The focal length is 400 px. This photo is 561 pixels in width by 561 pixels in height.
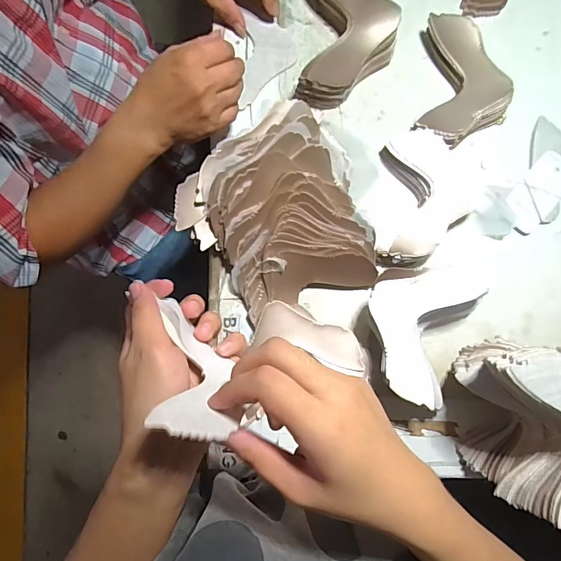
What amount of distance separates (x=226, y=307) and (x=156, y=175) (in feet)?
1.000

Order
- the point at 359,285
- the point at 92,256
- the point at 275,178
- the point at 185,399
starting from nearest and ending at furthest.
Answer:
the point at 185,399 < the point at 275,178 < the point at 359,285 < the point at 92,256

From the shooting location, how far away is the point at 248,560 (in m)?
0.244

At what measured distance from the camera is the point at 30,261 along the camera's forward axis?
0.495 metres

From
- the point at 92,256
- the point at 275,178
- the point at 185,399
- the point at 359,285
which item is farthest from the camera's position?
the point at 92,256

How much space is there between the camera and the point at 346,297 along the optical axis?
1.644 feet

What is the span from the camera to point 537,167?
527mm

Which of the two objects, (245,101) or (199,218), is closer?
(199,218)

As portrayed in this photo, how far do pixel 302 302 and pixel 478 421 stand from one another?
0.878 ft

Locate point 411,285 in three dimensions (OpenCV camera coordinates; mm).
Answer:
(144, 9, 442)

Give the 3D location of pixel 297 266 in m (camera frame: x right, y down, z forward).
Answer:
(0.021, -0.013, 0.479)

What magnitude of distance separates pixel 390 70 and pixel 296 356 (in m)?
0.483

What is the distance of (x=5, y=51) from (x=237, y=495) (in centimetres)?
48.6

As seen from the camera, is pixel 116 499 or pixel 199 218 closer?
pixel 116 499

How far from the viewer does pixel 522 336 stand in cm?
49.9

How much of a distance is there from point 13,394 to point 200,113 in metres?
1.378

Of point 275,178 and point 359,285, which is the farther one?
point 359,285

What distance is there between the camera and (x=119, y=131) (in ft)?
1.530

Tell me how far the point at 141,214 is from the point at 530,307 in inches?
23.47

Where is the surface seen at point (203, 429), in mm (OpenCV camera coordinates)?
(-43, 85, 216)

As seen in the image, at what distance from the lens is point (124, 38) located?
0.616m

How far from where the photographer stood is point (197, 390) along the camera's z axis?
25.5cm

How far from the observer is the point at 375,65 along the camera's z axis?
539 millimetres
